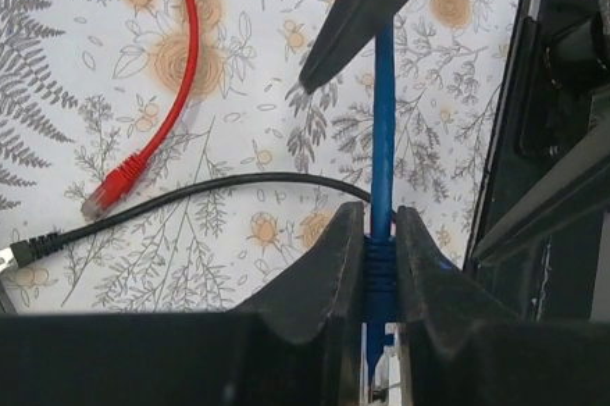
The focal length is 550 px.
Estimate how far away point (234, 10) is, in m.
0.375
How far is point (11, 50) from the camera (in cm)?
31.2
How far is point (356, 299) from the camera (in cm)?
10.3
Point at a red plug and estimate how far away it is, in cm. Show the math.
Pixel: (120, 181)
Opposite edges: (85, 217), (144, 158)
Size in pixels = √((144 − 85)² + (217 − 158)²) = 83 px
Physical size ≈ 4.6 cm
Depth = focal length × physical size / size in pixels = 550 × 4.6 / 83 = 30.5 cm
